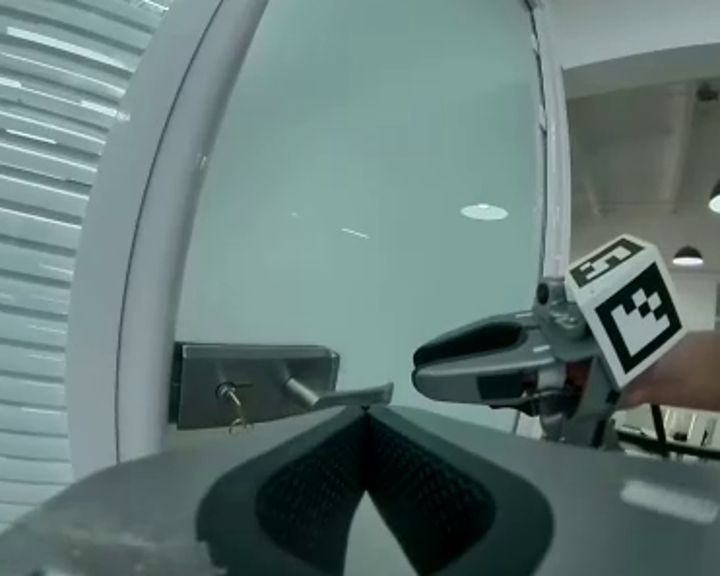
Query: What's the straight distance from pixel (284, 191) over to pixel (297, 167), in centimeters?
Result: ~2.8 centimeters
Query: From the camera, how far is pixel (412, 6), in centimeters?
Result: ~33.5 centimeters
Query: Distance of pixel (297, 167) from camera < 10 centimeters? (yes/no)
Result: no
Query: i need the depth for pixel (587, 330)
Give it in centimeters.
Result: ~17.5 centimeters
